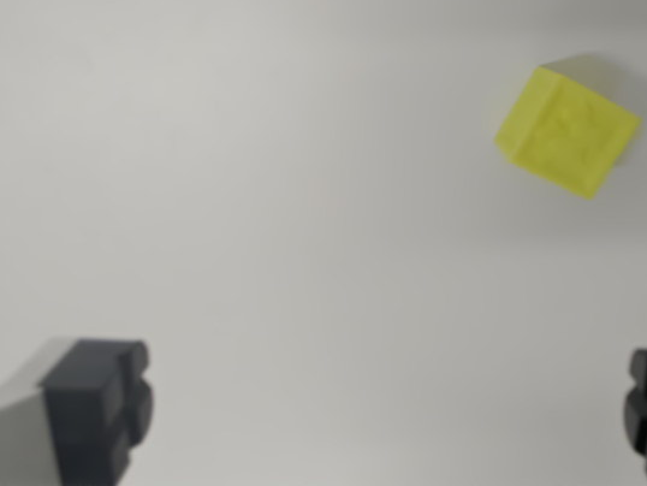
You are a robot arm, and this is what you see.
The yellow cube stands 2 in high.
